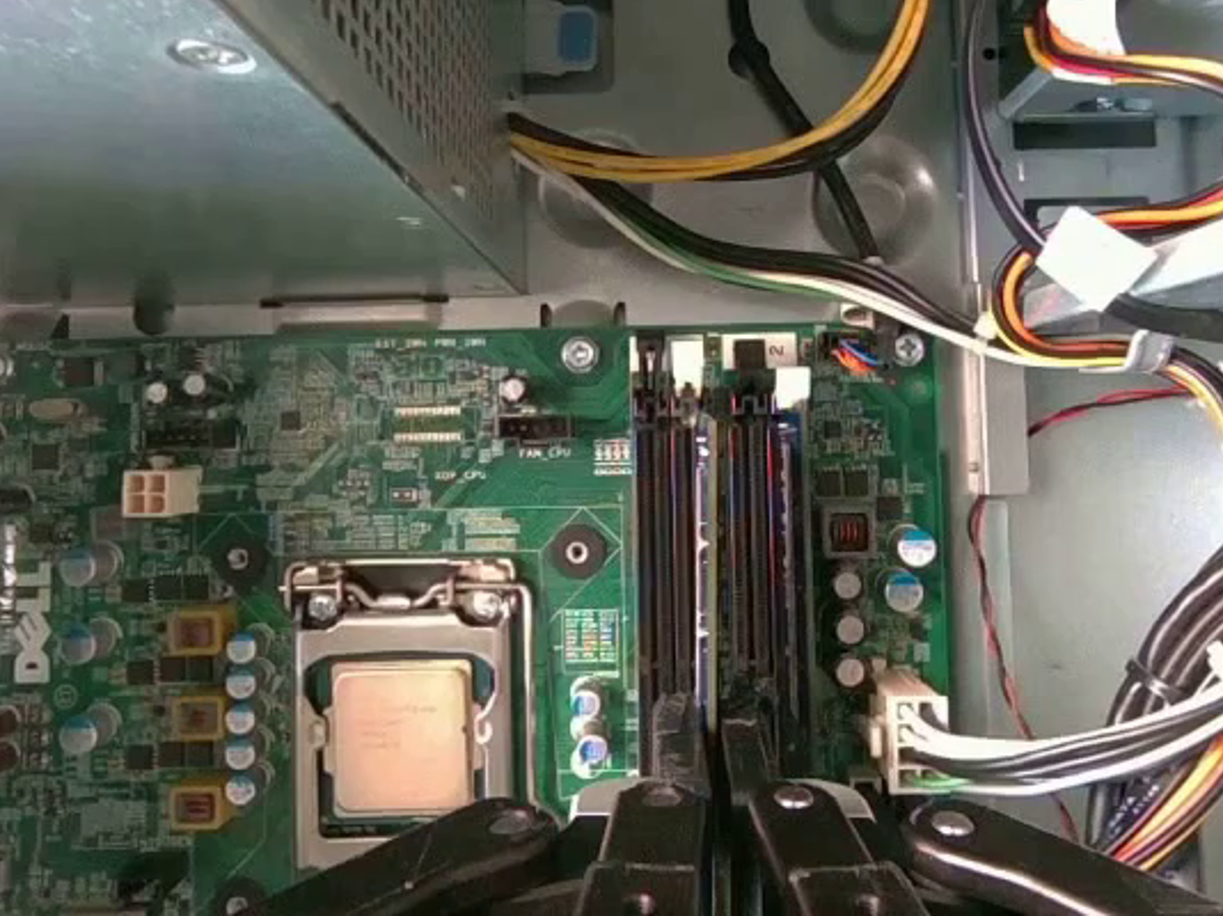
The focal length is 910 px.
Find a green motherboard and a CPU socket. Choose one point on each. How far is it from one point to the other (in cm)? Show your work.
Green motherboard: pixel (278, 596), depth ≈ 19.7 cm
CPU socket: pixel (411, 653), depth ≈ 19.4 cm
Difference across the image ≈ 3.2 cm
Depth difference = 19.7 - 19.4 = 0.3 cm
Straight-line distance = sqrt(difference across the image^2 + depth difference^2) = sqrt(3.2^2 + 0.3^2) = 3.2 cm
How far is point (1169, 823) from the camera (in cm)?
14.5
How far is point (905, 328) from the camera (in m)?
0.199
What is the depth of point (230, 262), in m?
0.162
